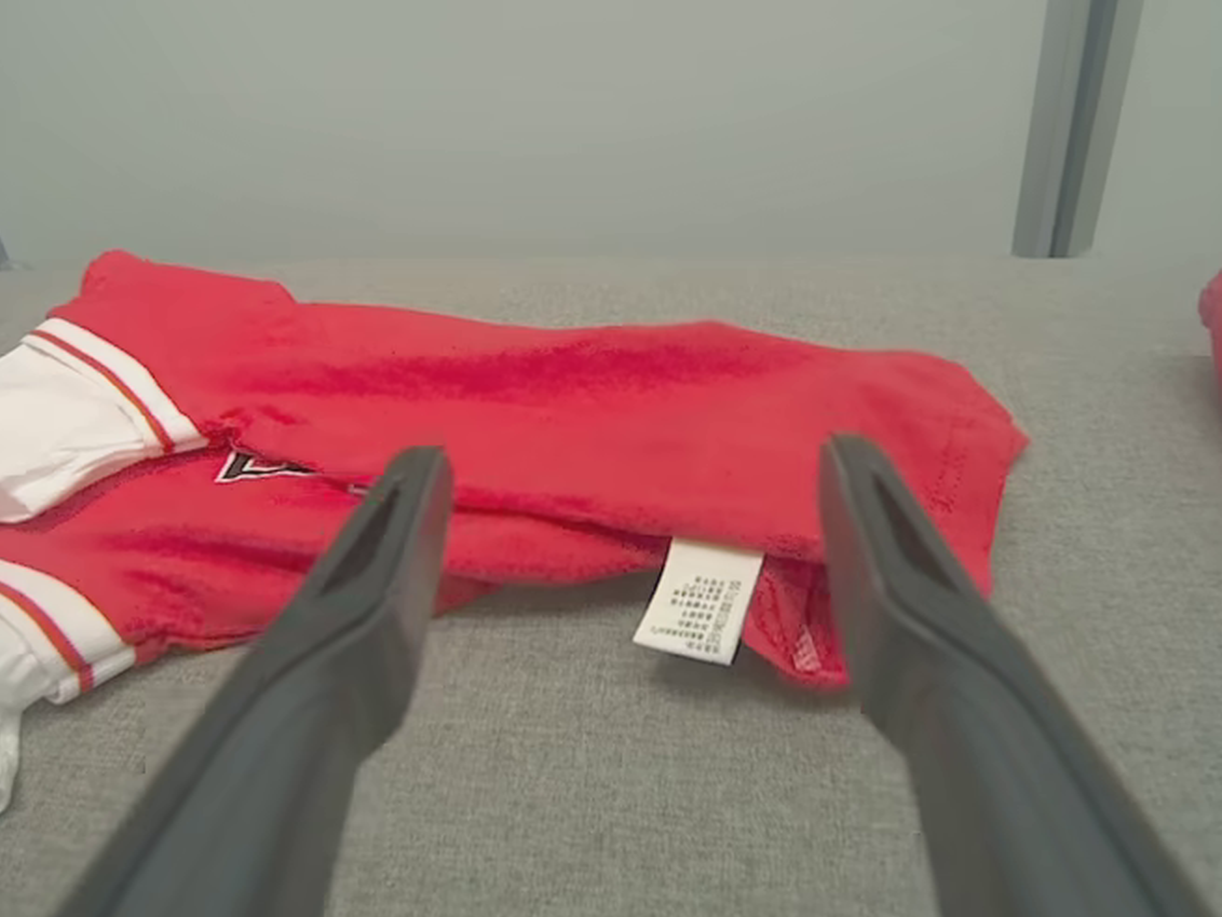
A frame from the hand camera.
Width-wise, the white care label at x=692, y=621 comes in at 2 cm.
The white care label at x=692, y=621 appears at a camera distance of 22 cm.
